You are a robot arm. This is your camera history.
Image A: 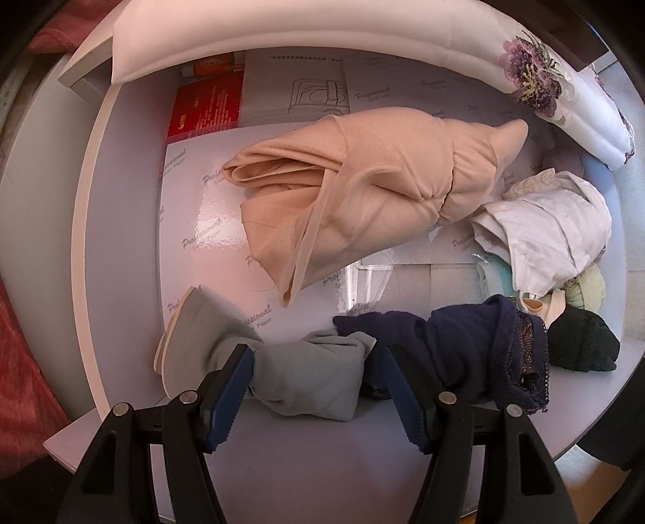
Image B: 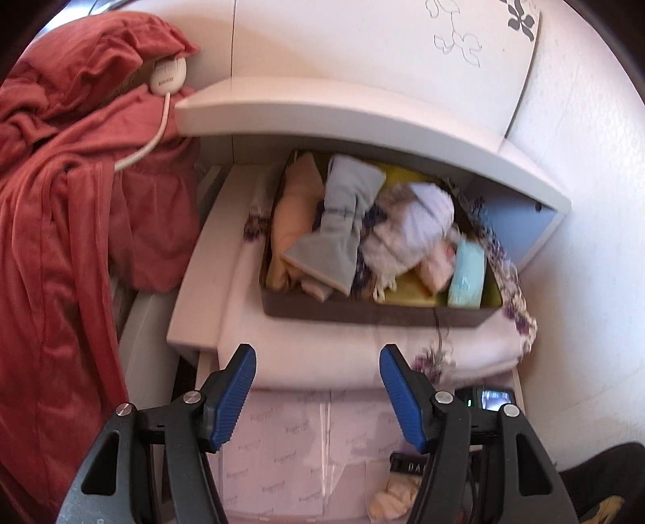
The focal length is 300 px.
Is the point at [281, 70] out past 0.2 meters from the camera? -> yes
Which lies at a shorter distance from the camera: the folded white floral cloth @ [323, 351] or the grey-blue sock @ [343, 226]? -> Between the folded white floral cloth @ [323, 351] and the grey-blue sock @ [343, 226], the one that comes first in depth is the grey-blue sock.
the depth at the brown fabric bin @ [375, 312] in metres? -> The depth of the brown fabric bin @ [375, 312] is 0.288 meters.
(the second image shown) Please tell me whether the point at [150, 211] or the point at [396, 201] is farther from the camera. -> Of the point at [150, 211] and the point at [396, 201], the more distant from the viewpoint is the point at [396, 201].
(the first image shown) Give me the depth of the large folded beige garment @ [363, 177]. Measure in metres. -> The large folded beige garment @ [363, 177] appears at a camera distance of 0.129 meters.
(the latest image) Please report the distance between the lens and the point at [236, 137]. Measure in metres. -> Relative to the camera, the point at [236, 137] sits at a depth of 0.483 meters.
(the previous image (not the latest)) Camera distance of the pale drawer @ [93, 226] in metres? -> In camera coordinates, the pale drawer @ [93, 226] has a depth of 0.137 meters.
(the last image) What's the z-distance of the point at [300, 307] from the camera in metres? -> The camera is separated from the point at [300, 307] by 0.279 meters.
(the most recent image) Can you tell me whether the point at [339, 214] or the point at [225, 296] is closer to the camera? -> Of the two, the point at [339, 214] and the point at [225, 296], the one nearest the camera is the point at [339, 214].
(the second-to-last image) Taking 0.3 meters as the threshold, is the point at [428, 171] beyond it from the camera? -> no
